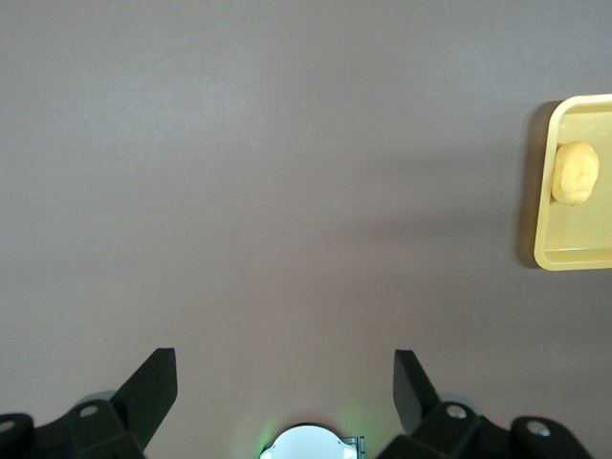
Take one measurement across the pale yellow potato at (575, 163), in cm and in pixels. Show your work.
True size ≈ 9.2 cm
Edges: (572, 204), (578, 141)
Size in pixels = sqrt((578 - 572)^2 + (204 - 141)^2) = 63 px
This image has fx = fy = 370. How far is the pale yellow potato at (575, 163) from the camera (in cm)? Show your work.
Depth = focal length * true size / size in pixels = 370 * 9.2 / 63 = 54.0 cm
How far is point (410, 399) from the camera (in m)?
0.124
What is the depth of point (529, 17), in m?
0.504
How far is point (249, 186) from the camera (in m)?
0.566
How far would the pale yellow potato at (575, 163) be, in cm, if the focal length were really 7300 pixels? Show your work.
Depth = focal length * true size / size in pixels = 7300 * 9.2 / 63 = 1066.0 cm
